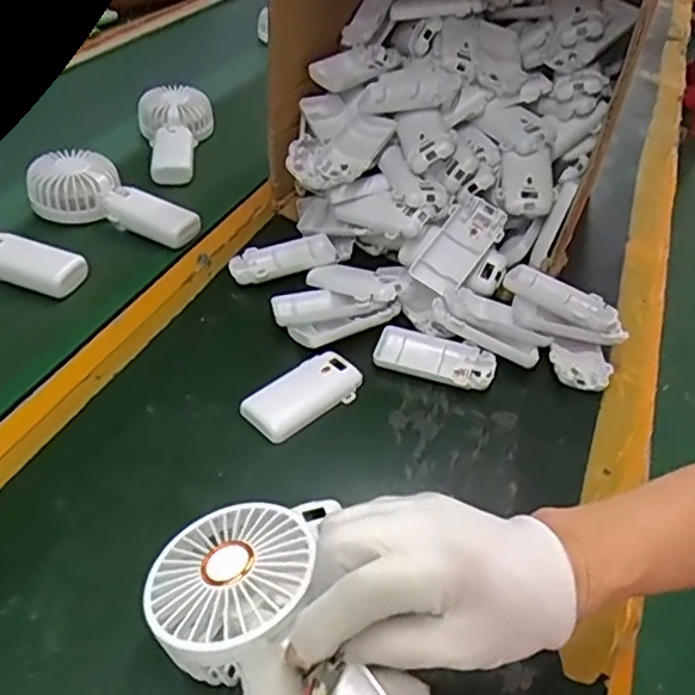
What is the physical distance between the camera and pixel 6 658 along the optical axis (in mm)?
353

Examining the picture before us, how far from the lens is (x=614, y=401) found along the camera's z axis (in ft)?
1.739

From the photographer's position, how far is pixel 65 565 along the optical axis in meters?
0.396

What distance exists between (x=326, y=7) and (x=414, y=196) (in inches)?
9.46

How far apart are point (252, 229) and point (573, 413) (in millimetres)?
351

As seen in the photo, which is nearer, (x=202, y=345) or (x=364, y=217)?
(x=202, y=345)

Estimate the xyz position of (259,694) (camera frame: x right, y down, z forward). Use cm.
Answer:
(-3.6, 14.4, 27.8)

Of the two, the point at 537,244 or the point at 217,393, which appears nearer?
the point at 217,393

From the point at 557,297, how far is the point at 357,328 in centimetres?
17.3

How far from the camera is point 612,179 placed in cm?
81.5

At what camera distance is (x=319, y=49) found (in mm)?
675

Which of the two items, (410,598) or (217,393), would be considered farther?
(217,393)

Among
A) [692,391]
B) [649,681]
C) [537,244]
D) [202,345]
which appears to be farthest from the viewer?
[692,391]

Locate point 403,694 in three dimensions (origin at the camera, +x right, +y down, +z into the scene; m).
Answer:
(0.025, 0.155, 0.299)

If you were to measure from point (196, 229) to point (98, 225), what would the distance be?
0.108m

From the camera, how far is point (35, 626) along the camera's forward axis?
0.368 m

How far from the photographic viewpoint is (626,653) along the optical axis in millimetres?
384

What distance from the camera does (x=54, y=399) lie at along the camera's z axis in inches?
18.93

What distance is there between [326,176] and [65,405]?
0.952 ft

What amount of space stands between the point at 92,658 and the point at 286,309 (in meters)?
0.301

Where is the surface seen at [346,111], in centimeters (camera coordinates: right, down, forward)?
(-0.1, -22.8, 64.9)

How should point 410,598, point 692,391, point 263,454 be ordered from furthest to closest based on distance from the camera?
1. point 692,391
2. point 263,454
3. point 410,598

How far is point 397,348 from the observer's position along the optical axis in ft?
1.845
